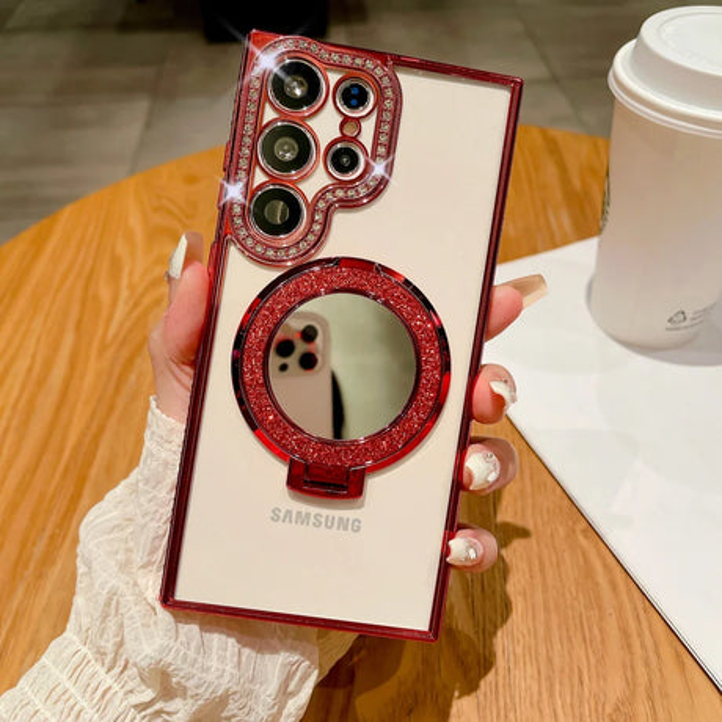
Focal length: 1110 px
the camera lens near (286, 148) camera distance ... 32 cm
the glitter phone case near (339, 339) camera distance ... 33 cm
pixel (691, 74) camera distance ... 35 cm
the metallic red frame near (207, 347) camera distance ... 32 cm
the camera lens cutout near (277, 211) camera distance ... 32 cm
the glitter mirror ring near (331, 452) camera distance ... 32 cm
